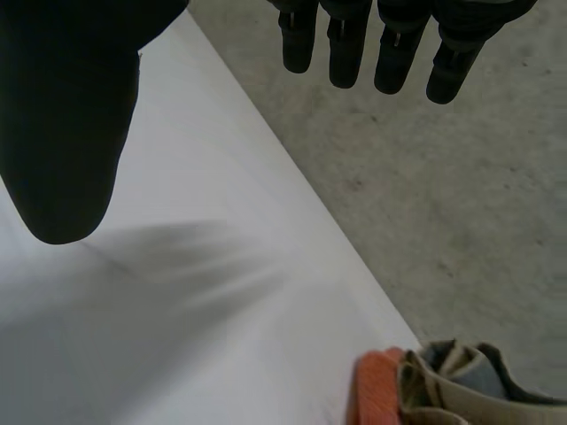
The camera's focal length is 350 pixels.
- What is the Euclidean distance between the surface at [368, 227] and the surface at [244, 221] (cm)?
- 34.4 cm
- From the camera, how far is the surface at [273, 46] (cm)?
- 70.8 cm
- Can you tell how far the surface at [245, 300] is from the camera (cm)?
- 28.3 cm
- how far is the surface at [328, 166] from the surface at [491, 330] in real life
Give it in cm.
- 39.2 cm
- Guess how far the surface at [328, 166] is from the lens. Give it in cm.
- 67.0 cm
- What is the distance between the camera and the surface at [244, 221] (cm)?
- 36.4 cm
